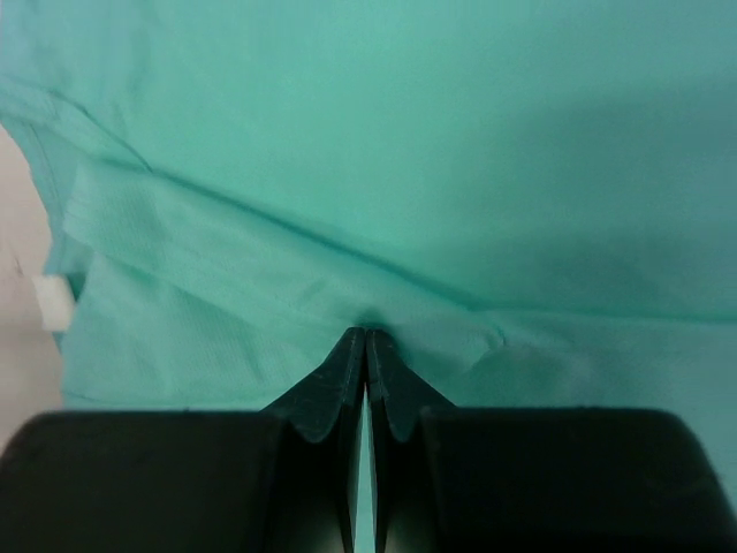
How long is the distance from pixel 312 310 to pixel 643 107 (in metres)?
0.12

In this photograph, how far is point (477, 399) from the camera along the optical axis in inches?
6.09

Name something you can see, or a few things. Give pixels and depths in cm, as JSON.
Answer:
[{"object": "teal-green t-shirt", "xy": [380, 173], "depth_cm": 15.3}]

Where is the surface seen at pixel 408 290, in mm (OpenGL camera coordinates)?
(14, -5, -152)

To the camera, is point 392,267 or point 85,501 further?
point 392,267

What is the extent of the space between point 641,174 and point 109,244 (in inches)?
7.45

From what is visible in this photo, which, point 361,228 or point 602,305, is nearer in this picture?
point 602,305

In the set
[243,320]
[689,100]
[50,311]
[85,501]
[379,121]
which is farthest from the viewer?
[50,311]

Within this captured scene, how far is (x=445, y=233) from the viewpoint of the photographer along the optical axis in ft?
0.49

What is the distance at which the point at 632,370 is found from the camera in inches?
5.40

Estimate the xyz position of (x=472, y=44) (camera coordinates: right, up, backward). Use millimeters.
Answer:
(32, 70, -136)

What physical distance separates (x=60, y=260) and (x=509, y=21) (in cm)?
21.2

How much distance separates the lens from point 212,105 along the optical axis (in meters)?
0.17

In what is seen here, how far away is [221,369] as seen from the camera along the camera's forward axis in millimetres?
177

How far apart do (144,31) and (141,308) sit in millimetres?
108

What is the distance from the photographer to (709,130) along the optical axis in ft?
0.40

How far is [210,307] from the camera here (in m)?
0.18

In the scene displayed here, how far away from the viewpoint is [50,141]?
20.0cm
